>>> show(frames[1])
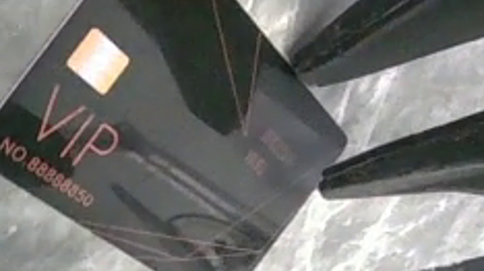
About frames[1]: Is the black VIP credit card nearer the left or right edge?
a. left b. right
a. left
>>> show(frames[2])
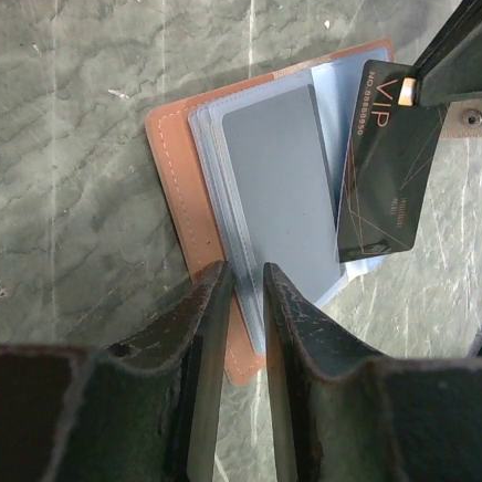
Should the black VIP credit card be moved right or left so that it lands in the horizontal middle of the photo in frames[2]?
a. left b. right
a. left
